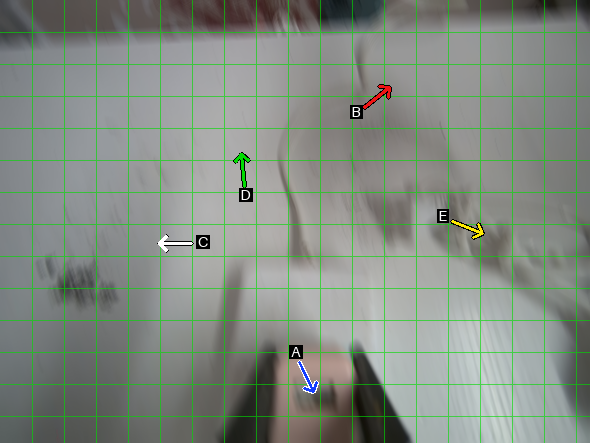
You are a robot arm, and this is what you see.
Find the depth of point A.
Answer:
Somewhere near 77 millimeters.
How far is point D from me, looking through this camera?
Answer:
It's 226 millimeters away.
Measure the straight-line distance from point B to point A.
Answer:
Somewhere around 256 millimeters.
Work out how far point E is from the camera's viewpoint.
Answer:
About 164 millimeters from the camera.
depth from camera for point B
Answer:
I'd say 241 millimeters.
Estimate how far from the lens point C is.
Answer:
199 millimeters.
